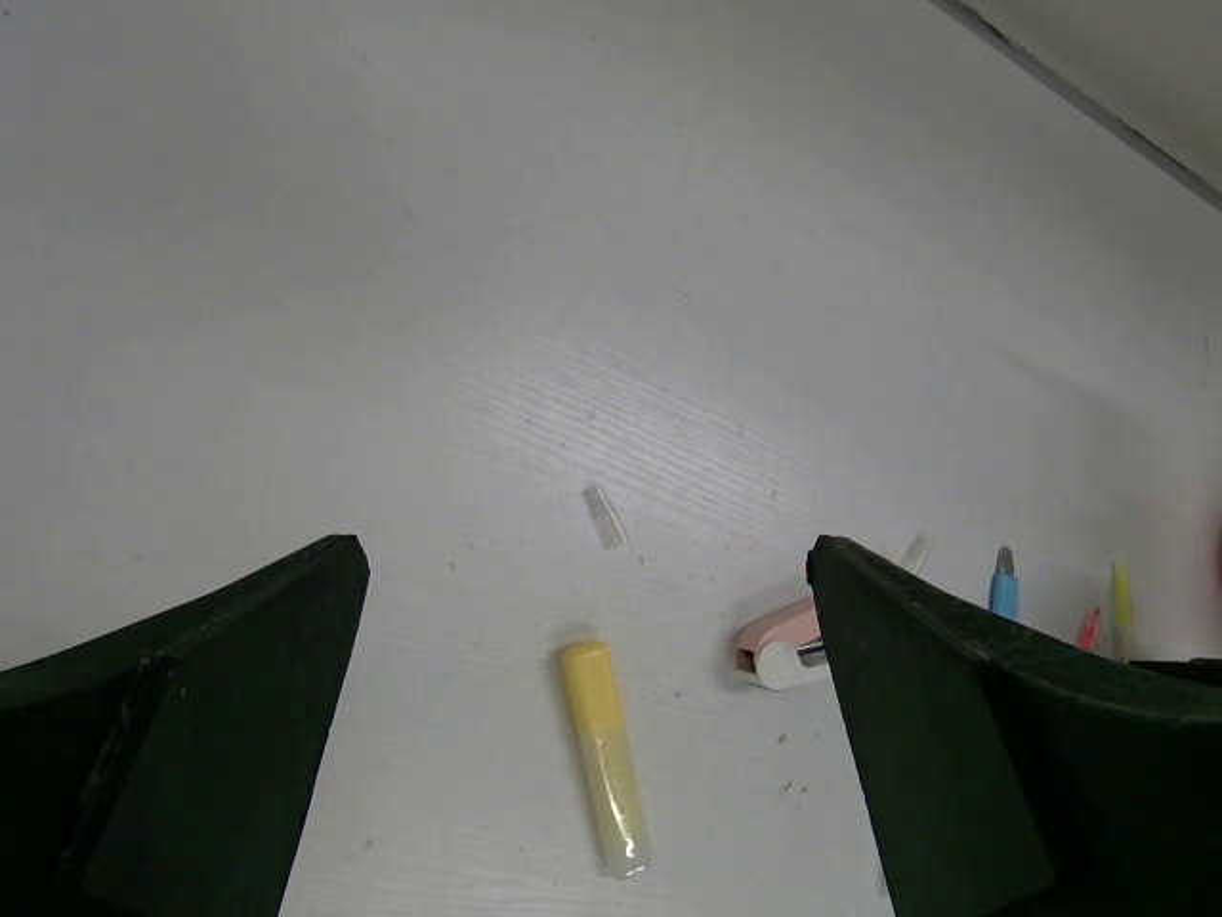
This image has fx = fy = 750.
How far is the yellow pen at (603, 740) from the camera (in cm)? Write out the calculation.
Actual size ≈ 12.1 cm
Edge pixels: (582, 642), (632, 874)
Apparent size = √((632 - 582)² + (874 - 642)²) = 237 px
Depth = focal length × actual size / apparent size = 750 × 12.1 / 237 = 38.3 cm
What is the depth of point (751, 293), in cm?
42.7
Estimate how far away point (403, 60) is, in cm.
36.3
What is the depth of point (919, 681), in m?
0.10
